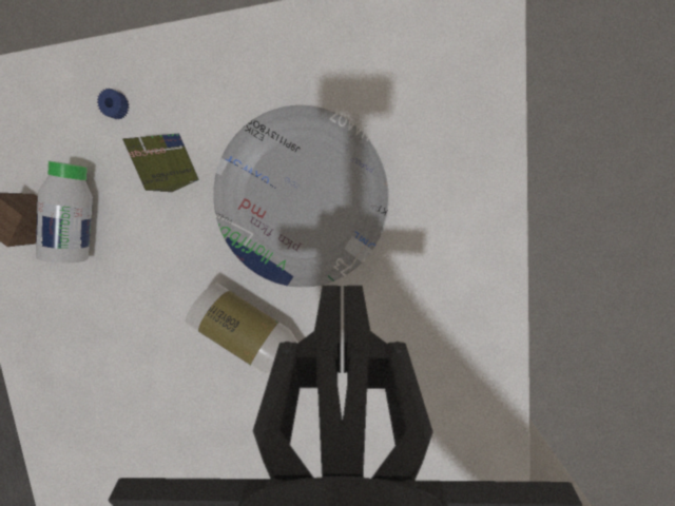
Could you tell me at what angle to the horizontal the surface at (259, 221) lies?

0 degrees.

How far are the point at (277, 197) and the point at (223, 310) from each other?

12 cm.

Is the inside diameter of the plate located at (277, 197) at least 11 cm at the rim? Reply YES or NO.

YES.

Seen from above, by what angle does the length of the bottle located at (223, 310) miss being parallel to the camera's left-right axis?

31 degrees.

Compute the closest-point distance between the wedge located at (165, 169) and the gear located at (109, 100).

4 cm.

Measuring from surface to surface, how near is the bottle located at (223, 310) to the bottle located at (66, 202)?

14 cm.

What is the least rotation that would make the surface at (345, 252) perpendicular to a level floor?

64 degrees.

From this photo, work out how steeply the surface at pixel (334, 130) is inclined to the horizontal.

27 degrees.

